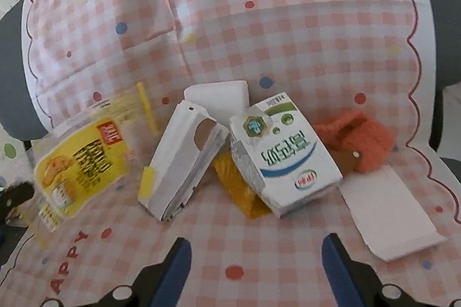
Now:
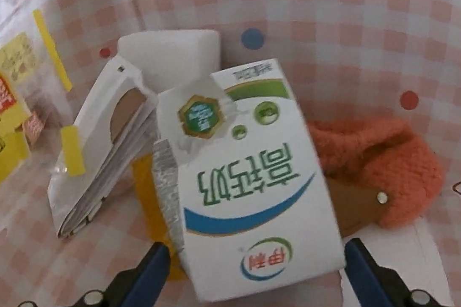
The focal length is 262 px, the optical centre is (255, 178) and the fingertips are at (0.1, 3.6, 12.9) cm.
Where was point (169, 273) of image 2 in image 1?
[251, 215]
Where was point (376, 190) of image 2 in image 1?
[351, 151]
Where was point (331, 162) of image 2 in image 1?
[323, 141]
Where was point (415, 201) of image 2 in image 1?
[378, 154]
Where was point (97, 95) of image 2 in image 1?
[177, 126]
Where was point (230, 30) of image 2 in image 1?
[252, 79]
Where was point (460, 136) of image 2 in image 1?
[398, 111]
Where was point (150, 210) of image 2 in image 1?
[231, 184]
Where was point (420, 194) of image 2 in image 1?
[379, 150]
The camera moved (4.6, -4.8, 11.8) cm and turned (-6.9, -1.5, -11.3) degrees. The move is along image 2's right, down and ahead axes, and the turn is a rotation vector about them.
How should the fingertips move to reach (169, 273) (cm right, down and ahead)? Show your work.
Match in image 1: (251, 215)
Lens distortion: too large to triangulate
Depth ≈ 13.2 cm
Right of the camera ≈ -4.8 cm
Down from the camera ≈ 5.3 cm
Offset = (right, down, depth) − fingertips = (-4.8, 5.3, 13.2) − (0.1, 3.6, 12.9) = (-4.9, 1.7, 0.3) cm
Would the fingertips close on that exact spot? maybe
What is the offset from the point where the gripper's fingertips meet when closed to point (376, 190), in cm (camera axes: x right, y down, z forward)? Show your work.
Match in image 1: (351, 151)
Lens distortion: noticeable, but triangulation still works here
With the camera's turn undone = (351, 151) rotated by (6.9, 1.5, 11.3) degrees = (367, 139)
Disparity in y = 139 − 190 = -51 px
Pixels from centre = 139 − 178 = -39 px
Depth = (focal length × move down − pixels from centre × move ahead) / disparity = (262 × (-4.8) − (-39) × 11.8) / (-51) = (-1257.6 − (-460.2)) / (-51) = -797.4 / (-51) = 15.6 cm
Right of the camera ≈ 7.8 cm
Down from the camera ≈ 0.8 cm
Offset = (right, down, depth) − fingertips = (7.8, 0.8, 15.6) − (0.1, 3.6, 12.9) = (7.7, -2.8, 2.7) cm
Would the fingertips close on that exact spot? no
